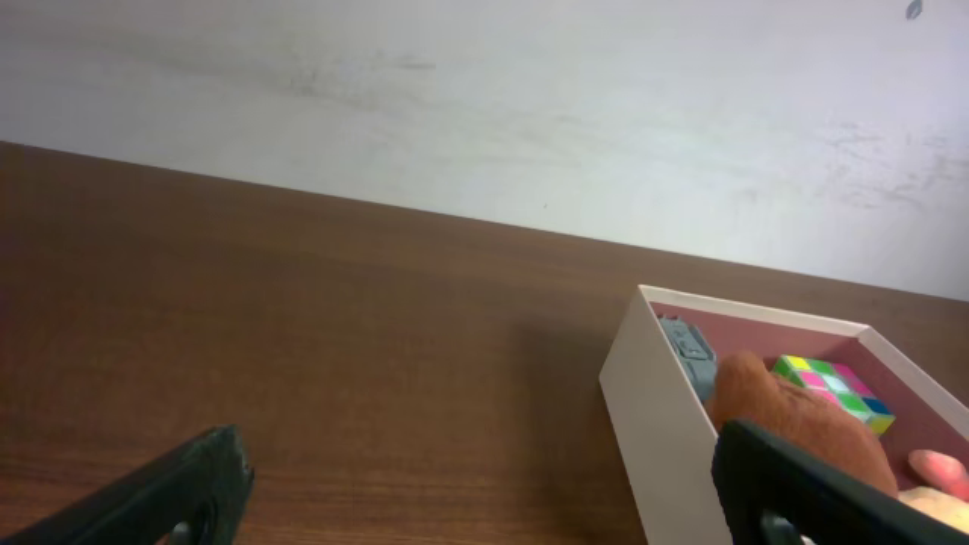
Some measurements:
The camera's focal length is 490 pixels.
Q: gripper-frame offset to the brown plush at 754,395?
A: 138 mm to the right / 94 mm down / 127 mm forward.
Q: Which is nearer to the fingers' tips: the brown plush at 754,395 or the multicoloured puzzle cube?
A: The brown plush.
